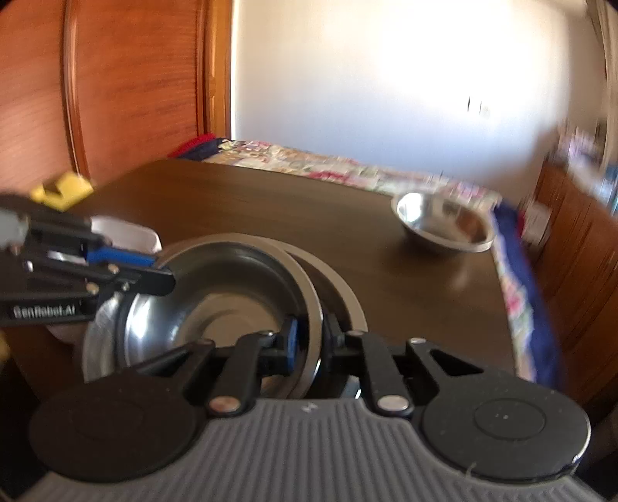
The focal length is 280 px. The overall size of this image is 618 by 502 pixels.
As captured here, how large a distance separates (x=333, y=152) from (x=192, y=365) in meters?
2.06

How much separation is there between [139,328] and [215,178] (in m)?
0.34

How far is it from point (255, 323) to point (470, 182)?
1978 mm

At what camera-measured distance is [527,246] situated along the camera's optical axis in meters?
1.35

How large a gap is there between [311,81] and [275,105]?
1.095 ft

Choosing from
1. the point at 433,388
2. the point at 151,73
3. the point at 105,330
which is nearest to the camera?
the point at 433,388

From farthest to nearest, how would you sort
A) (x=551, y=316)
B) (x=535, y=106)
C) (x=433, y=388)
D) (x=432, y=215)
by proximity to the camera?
(x=535, y=106) → (x=551, y=316) → (x=432, y=215) → (x=433, y=388)

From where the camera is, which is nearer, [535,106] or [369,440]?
[369,440]

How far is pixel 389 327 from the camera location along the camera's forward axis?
21.9 cm

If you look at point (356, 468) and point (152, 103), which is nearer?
point (356, 468)

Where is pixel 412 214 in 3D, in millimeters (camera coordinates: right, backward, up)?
(120, -328, 51)

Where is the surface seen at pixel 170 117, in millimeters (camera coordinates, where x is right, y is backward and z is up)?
(-602, -1009, 590)

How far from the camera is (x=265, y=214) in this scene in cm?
34.6

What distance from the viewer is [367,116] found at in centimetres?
174.5

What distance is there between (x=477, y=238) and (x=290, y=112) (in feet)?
6.40

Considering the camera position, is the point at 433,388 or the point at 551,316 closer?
the point at 433,388

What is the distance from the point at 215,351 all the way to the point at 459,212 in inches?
12.77

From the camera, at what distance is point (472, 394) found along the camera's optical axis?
0.06 meters

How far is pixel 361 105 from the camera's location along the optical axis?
1.72 metres

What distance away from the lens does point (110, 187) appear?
16.27 inches

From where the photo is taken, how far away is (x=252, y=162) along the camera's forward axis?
3.923 ft

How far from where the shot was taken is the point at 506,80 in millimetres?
1235

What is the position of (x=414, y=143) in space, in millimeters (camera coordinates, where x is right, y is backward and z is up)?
(682, -1728, 754)
